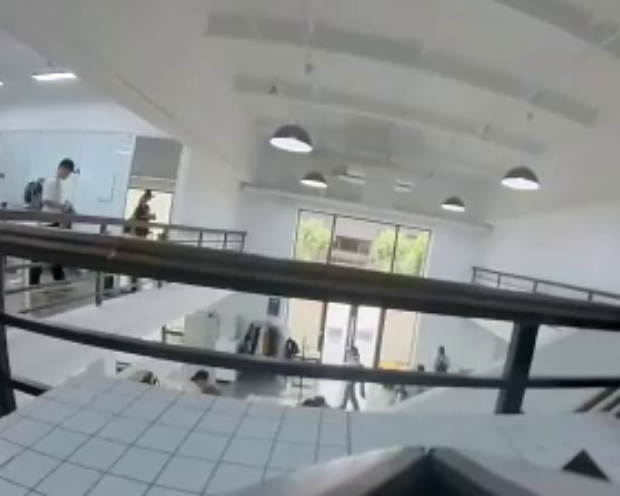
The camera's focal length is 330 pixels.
estimated depth of point x=163, y=256 ... 0.73 metres
3D distance between point x=165, y=58 and point x=163, y=256 ... 4.16 metres
depth to point x=325, y=130 ... 6.22 metres
greater camera distance (point x=165, y=58, point x=294, y=170) ... point x=294, y=170
depth reading for point x=561, y=187 ... 4.27 metres
straight-line distance point x=561, y=187 to point x=170, y=457 ... 5.76 metres
point x=294, y=170 distance from point x=496, y=154 ... 3.88 metres
